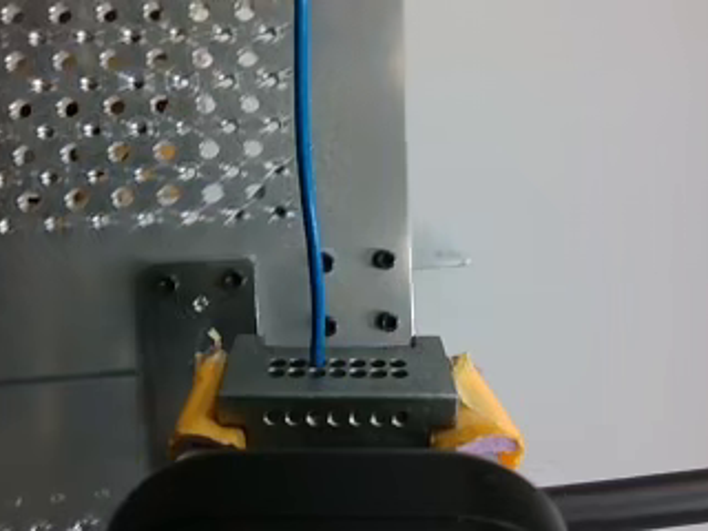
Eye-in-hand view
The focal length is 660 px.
The surface at (680, 127) farther than the surface at (65, 279) by? Answer in mm. Answer in JSON. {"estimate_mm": 73}
The surface at (611, 505) or the surface at (118, 355), farther from camera? Answer in JSON. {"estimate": "surface at (611, 505)"}
Is the surface at (200, 346) further away from the camera than the surface at (607, 151)? Answer in JSON. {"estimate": false}
Find the distance between the surface at (538, 60) and the camera. Answer in mm. Answer in JSON. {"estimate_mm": 350}
